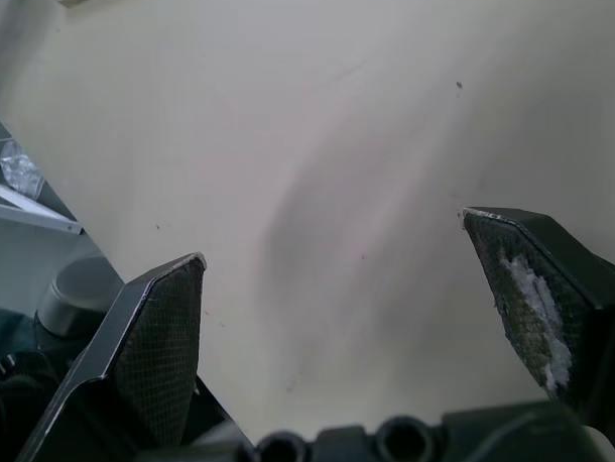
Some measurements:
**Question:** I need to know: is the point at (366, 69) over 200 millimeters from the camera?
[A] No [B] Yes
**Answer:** A

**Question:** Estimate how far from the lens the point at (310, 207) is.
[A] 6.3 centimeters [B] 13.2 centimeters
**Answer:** B

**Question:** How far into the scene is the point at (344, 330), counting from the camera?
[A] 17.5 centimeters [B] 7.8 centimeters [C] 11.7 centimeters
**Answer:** C

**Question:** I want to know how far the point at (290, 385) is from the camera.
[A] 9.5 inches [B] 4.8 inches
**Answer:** B

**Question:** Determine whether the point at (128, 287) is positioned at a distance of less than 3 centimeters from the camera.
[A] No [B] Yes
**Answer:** A

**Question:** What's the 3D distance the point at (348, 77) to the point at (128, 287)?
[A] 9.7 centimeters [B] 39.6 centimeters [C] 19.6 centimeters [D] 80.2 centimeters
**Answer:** A

